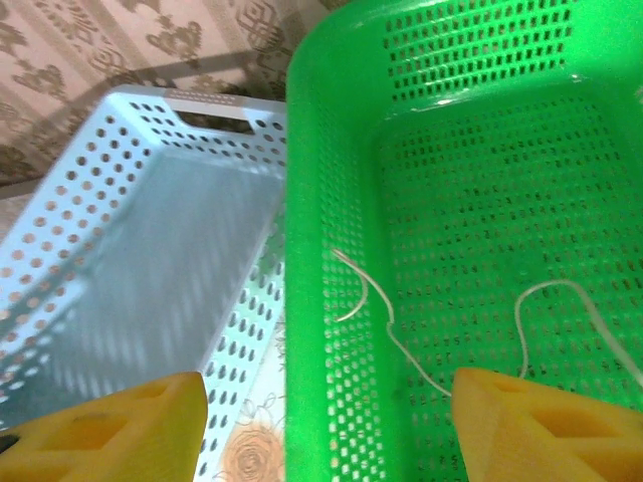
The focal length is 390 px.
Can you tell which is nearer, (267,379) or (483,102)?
(267,379)

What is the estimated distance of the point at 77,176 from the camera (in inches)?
12.93

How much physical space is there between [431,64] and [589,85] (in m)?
0.123

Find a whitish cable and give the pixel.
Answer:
(390, 323)

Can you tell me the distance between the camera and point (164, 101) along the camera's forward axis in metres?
0.320

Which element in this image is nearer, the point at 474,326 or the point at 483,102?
the point at 474,326

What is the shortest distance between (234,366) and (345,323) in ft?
0.260

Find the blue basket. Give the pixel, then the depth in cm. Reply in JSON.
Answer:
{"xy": [151, 231], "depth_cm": 36.3}

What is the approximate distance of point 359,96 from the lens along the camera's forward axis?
307 millimetres

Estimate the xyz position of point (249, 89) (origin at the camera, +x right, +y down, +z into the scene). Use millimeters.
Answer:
(-71, -143, 372)

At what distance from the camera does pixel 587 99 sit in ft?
0.975

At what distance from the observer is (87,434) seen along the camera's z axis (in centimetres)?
7.1

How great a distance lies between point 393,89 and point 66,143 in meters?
0.358

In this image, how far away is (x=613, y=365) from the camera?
224mm

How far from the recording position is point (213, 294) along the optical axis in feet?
1.040

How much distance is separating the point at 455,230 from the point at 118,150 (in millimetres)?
302

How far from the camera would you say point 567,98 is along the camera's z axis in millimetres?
303

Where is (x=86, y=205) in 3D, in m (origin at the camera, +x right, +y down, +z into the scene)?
(-0.208, -0.031, 0.341)

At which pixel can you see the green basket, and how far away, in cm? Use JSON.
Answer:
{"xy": [311, 201], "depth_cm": 22.2}

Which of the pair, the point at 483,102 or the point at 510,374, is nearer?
the point at 510,374
